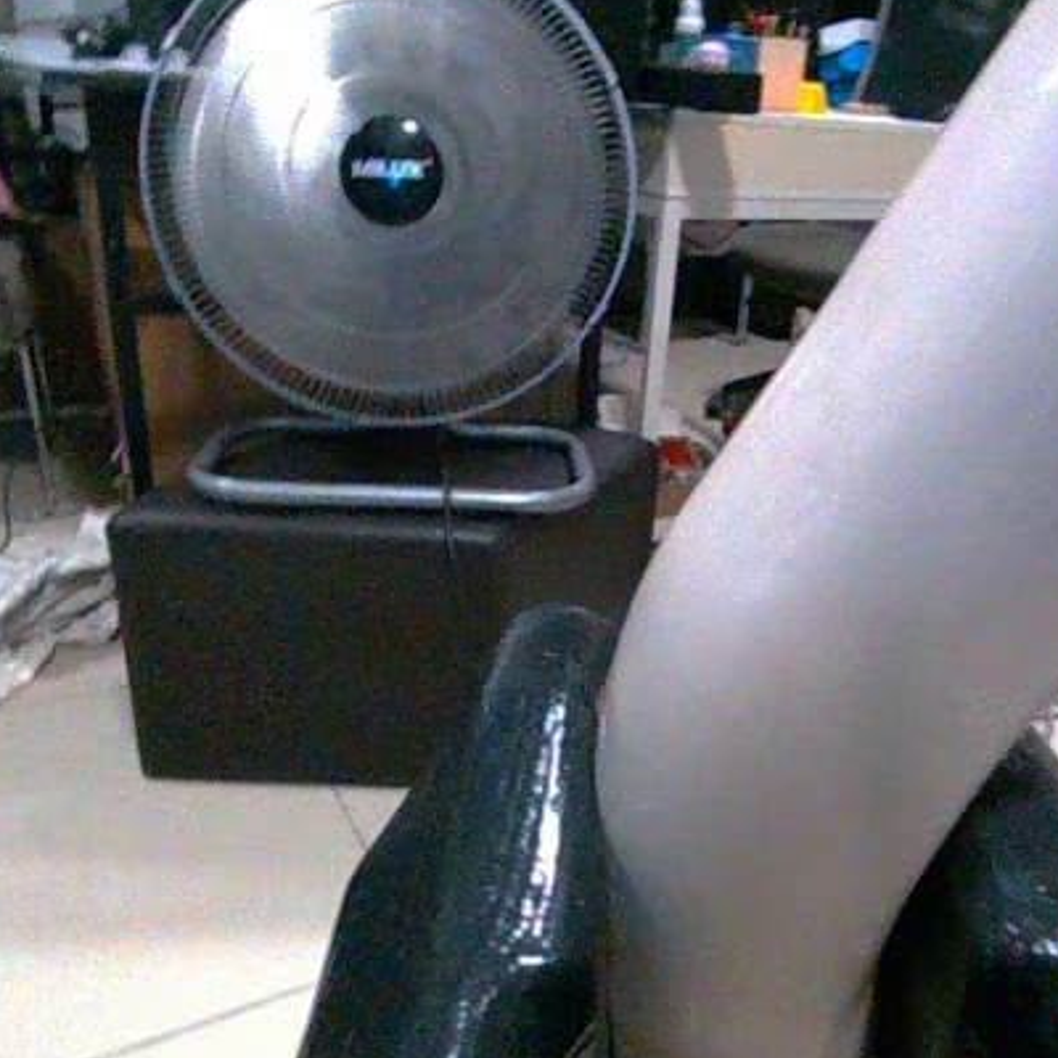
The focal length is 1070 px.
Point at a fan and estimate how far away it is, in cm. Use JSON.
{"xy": [387, 175], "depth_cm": 89.6}
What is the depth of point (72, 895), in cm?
89.5
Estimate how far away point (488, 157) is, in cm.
92.1
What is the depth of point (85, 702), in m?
1.119
